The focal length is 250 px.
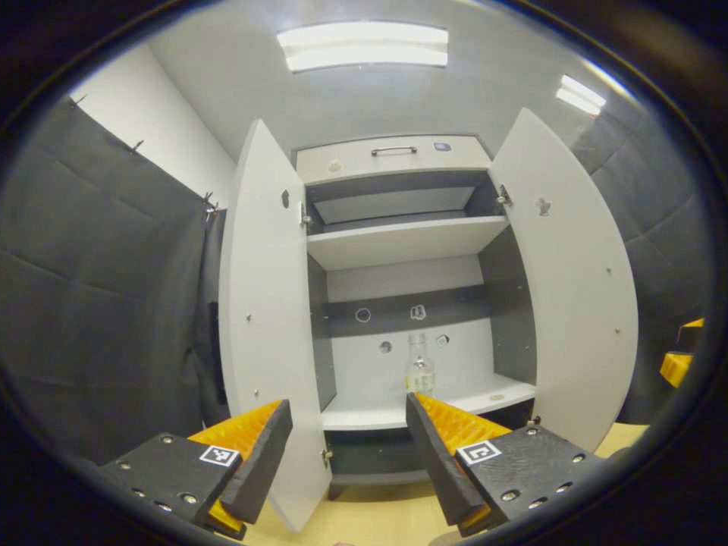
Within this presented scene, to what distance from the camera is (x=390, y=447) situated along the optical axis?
52.9 centimetres

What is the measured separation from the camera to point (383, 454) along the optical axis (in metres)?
0.490

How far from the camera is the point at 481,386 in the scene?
0.558 metres

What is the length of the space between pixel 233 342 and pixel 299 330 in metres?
0.202

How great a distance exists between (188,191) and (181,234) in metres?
0.358

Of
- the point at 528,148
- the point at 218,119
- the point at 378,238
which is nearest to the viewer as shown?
the point at 528,148

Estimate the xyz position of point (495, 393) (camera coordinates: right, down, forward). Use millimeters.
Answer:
(328, 329, 459)

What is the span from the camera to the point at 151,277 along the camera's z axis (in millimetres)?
716

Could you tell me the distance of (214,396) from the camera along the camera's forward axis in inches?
29.38

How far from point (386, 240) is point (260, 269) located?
13.79 inches

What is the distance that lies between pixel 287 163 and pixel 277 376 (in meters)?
0.442

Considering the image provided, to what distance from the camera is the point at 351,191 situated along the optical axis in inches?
24.47

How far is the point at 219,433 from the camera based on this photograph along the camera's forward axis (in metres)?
0.080

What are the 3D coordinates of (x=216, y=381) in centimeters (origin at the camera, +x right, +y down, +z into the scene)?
(-60.3, 51.6, 77.6)

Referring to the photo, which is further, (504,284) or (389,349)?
(389,349)

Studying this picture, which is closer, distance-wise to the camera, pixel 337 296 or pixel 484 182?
pixel 484 182

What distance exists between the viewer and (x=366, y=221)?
0.803 m
